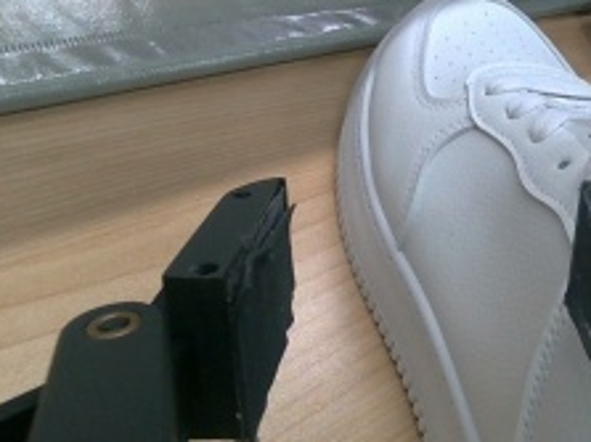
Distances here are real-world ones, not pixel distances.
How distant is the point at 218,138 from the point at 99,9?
0.269 ft

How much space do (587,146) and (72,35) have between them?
0.675 feet

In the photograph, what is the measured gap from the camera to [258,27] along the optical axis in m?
0.279

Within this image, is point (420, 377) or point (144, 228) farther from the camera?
point (144, 228)

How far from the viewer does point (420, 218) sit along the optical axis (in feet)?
0.578

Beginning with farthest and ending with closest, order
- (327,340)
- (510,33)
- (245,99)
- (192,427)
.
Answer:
(245,99) → (510,33) → (327,340) → (192,427)

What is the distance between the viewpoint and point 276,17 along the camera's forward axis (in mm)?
287

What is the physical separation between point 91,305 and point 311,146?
0.106m

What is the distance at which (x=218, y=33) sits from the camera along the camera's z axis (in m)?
0.270

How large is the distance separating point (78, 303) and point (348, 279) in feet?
0.289

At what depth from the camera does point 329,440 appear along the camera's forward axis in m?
0.176

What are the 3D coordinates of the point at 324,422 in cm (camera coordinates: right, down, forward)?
(0.9, 6.3, 18.0)

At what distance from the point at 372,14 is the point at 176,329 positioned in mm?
262

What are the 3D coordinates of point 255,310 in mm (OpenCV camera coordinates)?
(-6, 13, 88)

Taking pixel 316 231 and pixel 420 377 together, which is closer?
pixel 420 377

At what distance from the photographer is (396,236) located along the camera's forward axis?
18.3 centimetres

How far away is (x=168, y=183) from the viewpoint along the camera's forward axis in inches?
8.72

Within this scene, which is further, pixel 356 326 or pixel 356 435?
pixel 356 326

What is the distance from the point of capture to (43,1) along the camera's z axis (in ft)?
0.854

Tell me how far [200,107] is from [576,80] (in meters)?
0.148

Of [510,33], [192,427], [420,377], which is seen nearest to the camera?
[192,427]

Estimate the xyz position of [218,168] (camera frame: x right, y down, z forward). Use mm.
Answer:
(-28, -20, 230)

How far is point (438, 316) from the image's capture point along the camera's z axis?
16.2cm
